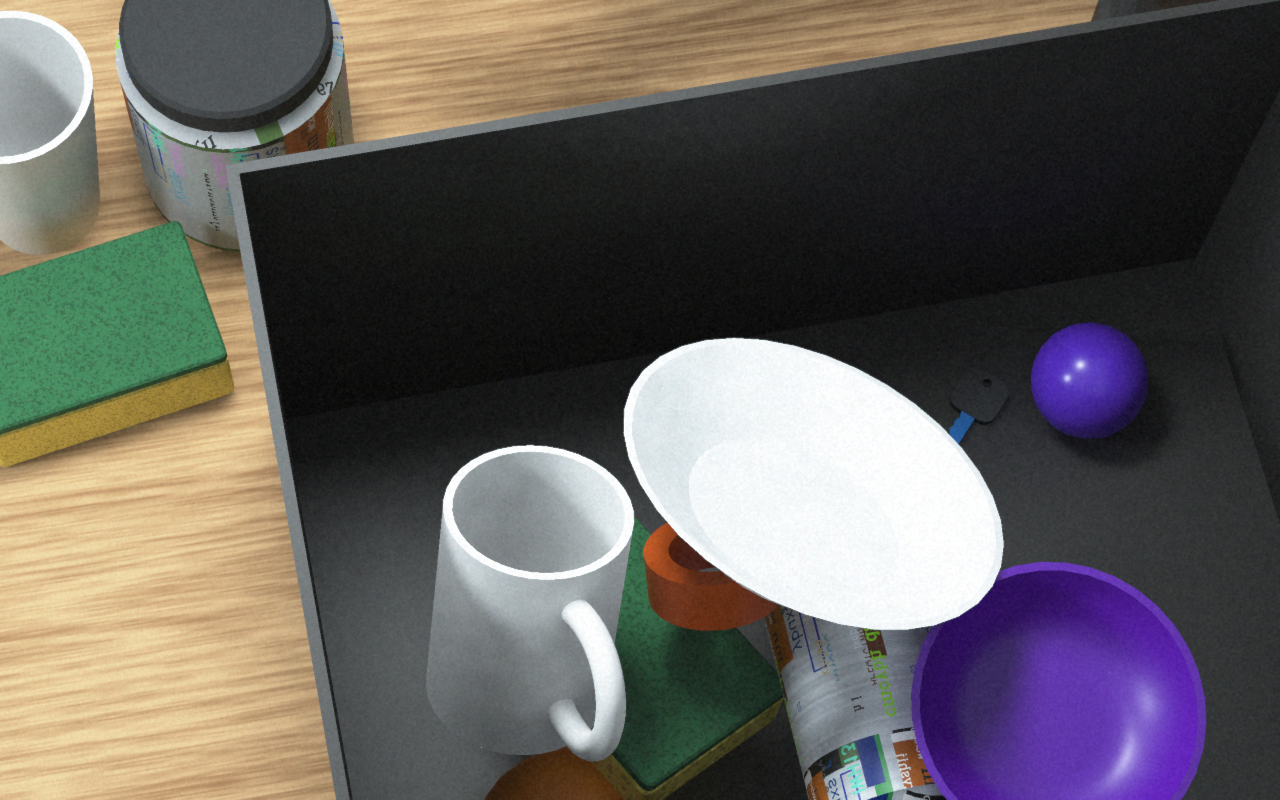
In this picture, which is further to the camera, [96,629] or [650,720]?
[96,629]

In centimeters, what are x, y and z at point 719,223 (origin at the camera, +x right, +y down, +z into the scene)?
(3.0, -6.7, 109.6)

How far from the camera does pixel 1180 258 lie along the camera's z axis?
122.3cm

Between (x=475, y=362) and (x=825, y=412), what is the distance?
6.91 inches

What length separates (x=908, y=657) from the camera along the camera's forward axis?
102.0 centimetres

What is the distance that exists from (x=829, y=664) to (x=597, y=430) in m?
0.201

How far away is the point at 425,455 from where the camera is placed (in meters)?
1.176

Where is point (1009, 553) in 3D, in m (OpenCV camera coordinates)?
(0.150, 0.063, 1.170)

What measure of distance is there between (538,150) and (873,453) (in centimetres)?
16.8

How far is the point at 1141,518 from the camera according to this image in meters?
1.178

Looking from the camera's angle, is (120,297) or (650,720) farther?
(120,297)

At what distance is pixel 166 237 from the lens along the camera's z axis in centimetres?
117.0

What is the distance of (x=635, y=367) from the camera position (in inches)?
47.07

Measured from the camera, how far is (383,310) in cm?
110.5

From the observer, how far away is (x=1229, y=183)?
1.162m

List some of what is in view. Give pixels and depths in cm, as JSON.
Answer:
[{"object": "key", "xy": [976, 401], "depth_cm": 119.2}, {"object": "jar", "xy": [227, 96], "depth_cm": 110.8}]

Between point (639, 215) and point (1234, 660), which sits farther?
point (1234, 660)

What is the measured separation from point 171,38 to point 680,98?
232 mm
